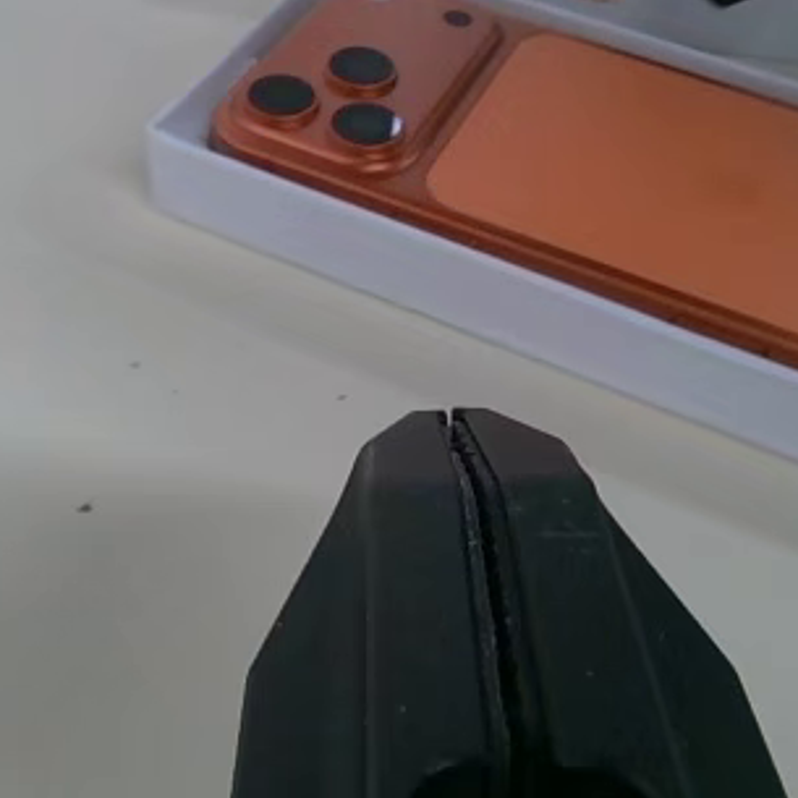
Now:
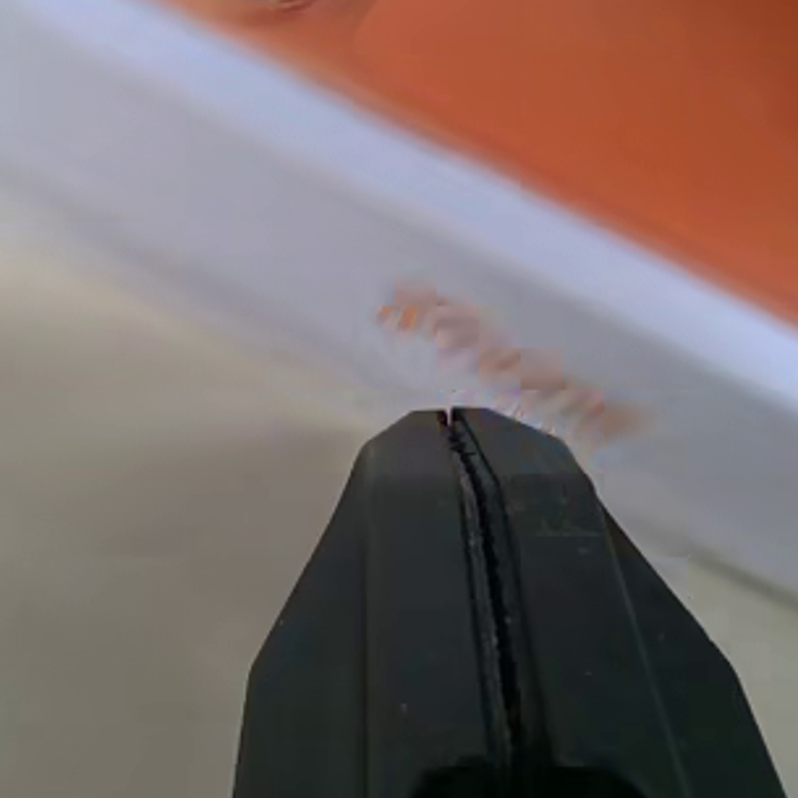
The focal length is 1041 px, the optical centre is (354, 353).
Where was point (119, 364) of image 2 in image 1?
[298, 298]
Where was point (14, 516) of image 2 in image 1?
[240, 384]
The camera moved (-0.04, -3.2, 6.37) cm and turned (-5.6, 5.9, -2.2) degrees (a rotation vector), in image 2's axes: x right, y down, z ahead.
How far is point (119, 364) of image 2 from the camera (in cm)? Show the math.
Same point in image 1: (298, 298)
Lens distortion: small
Without the rotation = (298, 298) rotated by (5.6, -5.9, 2.2) degrees = (193, 190)
Disparity in y = 190 − 364 = -174 px
Pixels from centre = 190 − 353 = -163 px
Depth = (focal length × move down − pixels from centre × move ahead) / disparity = (1041 × (-3.2) − (-163) × 6.37) / (-174) = (-3331.2 − (-1038.31)) / (-174) = -2292.89 / (-174) = 13.2 cm
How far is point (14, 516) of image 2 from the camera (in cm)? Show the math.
Same point in image 1: (240, 384)
Lens distortion: small
Without the rotation = (240, 384) rotated by (5.6, -5.9, 2.2) degrees = (130, 275)
Disparity in y = 275 − 516 = -241 px
Pixels from centre = 275 − 353 = -78 px
Depth = (focal length × move down − pixels from centre × move ahead) / disparity = (1041 × (-3.2) − (-78) × 6.37) / (-241) = (-3331.2 − (-496.86)) / (-241) = -2834.34 / (-241) = 11.8 cm
